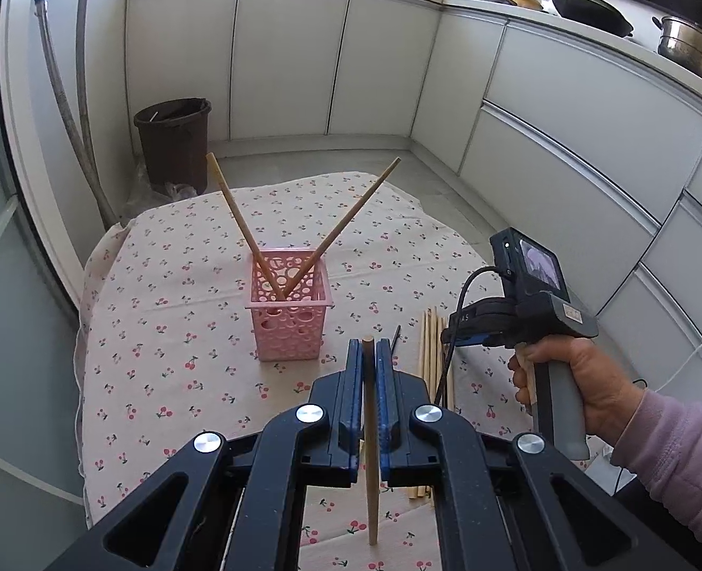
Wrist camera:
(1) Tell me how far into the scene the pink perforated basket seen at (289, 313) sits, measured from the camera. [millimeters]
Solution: 292 mm
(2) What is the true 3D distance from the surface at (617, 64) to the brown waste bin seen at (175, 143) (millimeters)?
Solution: 1230 mm
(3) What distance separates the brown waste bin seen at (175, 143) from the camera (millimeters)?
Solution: 801 mm
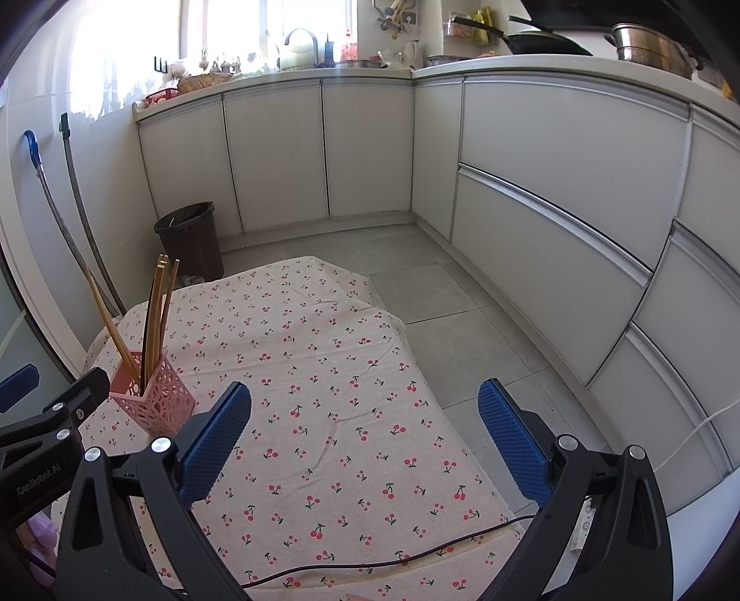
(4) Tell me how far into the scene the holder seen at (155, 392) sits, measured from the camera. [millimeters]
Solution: 245 mm
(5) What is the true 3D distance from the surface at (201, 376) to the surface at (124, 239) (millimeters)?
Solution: 799 mm
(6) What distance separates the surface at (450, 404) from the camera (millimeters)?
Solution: 621 mm
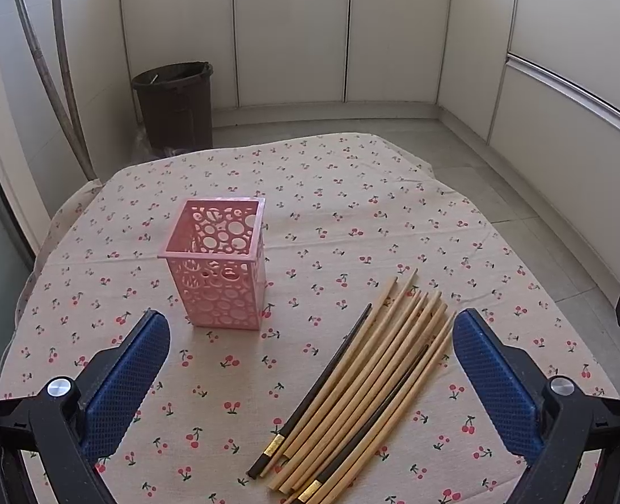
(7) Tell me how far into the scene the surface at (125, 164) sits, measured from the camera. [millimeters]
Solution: 1030 mm
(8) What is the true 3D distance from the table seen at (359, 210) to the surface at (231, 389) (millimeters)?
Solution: 276 mm
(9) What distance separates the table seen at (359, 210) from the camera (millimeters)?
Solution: 450 mm
